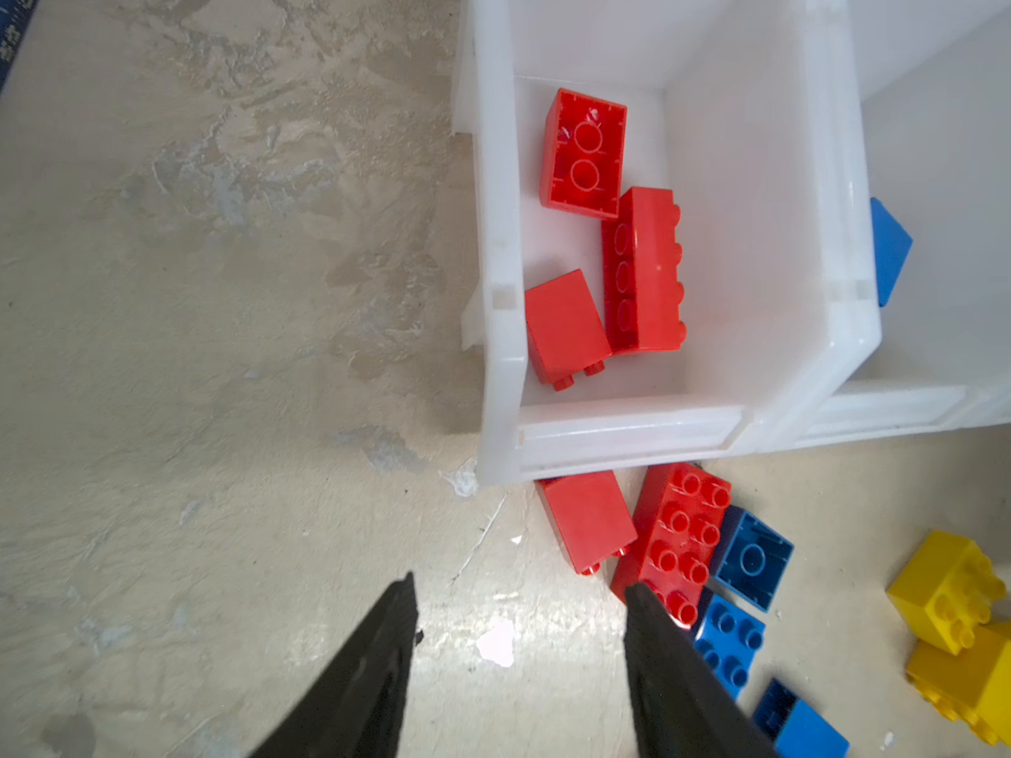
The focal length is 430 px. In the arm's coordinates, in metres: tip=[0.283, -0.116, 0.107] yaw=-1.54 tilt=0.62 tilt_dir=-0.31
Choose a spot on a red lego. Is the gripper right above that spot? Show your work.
Red lego: at (587, 122)
Spot straight below the gripper: (469, 517)
Offset right in the image ≈ 0.046 m
Offset up in the image ≈ 0.158 m
Image right, in the arm's axes = (cos(yaw), sin(yaw)) = (cos(-1.54), sin(-1.54)) = (0.031, -1.000)
Image up, in the arm's axes = (-sin(yaw), cos(yaw)) = (1.000, 0.031)
Move = offset right × image right + offset up × image up = 0.046 × (0.031, -1.000) + 0.158 × (1.000, 0.031) = (0.159, -0.041) m
Goal = tip + move = (0.283, -0.116) + (0.159, -0.041) = (0.442, -0.157) m
Length of the move = √(0.159² + (-0.041)²) = 0.164 m
Lined up (within 0.02 m)? 0.164 ≥ 0.02, so no
